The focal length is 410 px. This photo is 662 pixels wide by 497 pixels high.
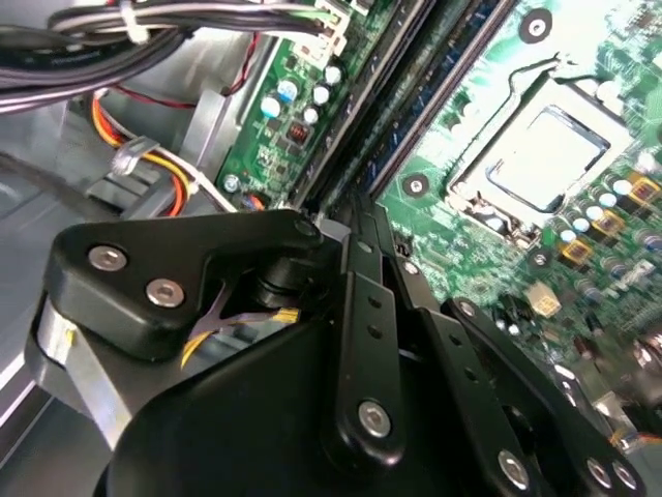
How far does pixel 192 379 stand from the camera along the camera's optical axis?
0.065 meters

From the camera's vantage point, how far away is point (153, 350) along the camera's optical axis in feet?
0.227

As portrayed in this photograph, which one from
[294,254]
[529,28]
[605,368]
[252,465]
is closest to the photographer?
[252,465]

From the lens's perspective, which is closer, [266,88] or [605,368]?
[266,88]

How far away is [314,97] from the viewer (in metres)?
0.158

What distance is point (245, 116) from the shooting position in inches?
7.20

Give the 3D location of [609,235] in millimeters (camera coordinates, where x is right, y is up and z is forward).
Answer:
(132, 5, 192)

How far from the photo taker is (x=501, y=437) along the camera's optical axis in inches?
2.77

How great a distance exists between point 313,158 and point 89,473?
0.165 metres

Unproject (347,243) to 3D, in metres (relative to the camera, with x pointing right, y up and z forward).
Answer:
(0.005, 0.000, 0.122)

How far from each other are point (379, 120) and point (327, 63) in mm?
31

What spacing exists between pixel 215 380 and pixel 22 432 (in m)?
0.142

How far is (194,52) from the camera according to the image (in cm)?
17.7

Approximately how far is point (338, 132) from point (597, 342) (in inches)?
7.46

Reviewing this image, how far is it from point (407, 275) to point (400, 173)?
2.89 inches

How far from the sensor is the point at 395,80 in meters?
0.160

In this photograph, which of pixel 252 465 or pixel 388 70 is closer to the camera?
pixel 252 465

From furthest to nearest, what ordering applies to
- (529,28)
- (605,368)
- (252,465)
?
(605,368) > (529,28) > (252,465)

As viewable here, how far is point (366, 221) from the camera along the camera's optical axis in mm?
146

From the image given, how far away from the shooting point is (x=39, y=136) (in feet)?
0.458

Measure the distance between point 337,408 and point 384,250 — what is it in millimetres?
77

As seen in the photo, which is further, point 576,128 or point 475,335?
point 576,128

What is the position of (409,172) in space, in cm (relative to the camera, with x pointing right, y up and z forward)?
(3.6, 3.3, 18.4)
